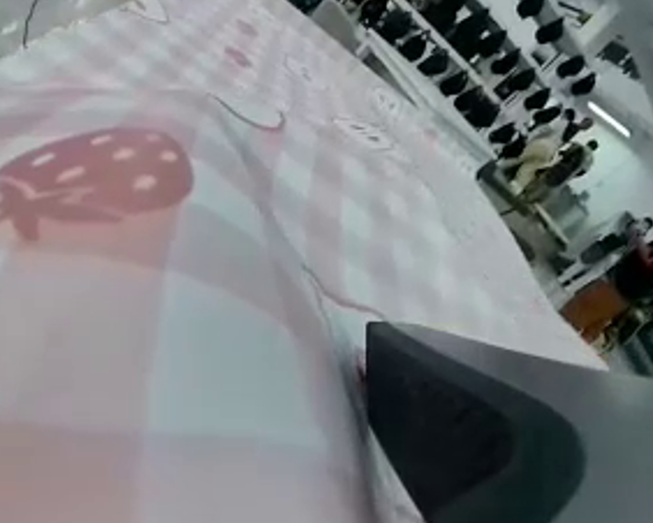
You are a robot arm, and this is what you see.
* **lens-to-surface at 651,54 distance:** 2.4 meters
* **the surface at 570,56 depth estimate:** 2.1 meters
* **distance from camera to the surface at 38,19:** 1.0 meters
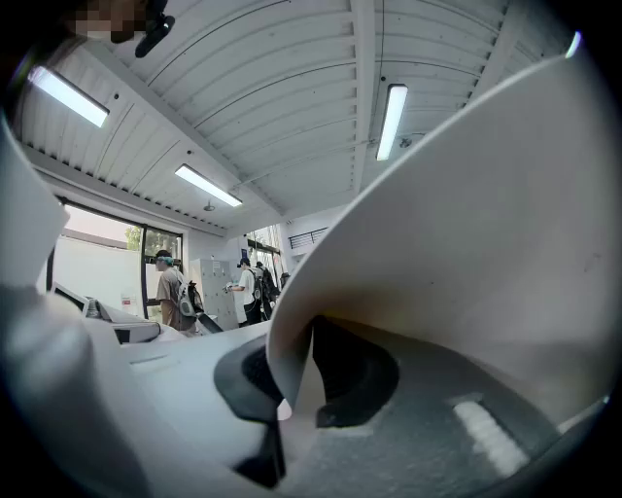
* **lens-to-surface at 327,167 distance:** 2.4 meters
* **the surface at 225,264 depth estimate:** 3.1 meters
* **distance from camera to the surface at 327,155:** 2.1 meters
